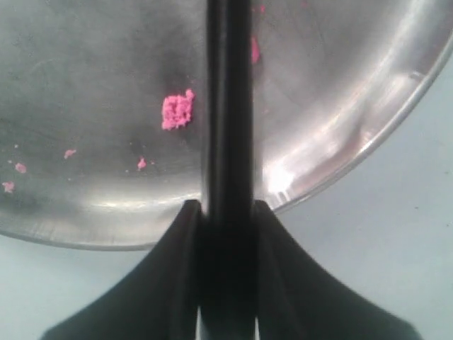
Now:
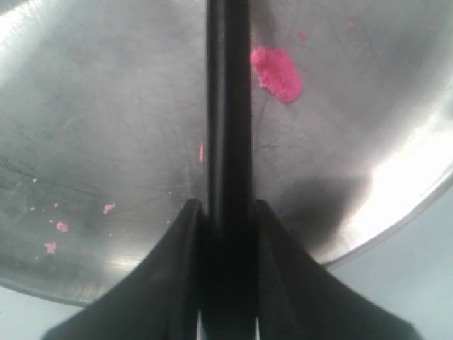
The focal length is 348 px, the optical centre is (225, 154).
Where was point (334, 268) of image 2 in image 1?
hidden
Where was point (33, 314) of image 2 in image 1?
out of view
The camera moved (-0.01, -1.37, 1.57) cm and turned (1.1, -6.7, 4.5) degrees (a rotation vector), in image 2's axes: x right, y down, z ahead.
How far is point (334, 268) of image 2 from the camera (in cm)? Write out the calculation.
Match in image 1: hidden, so can't triangulate
Depth ≈ 14.2 cm
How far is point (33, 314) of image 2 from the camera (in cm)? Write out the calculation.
Match in image 1: out of view, so can't triangulate
Depth ≈ 15.2 cm
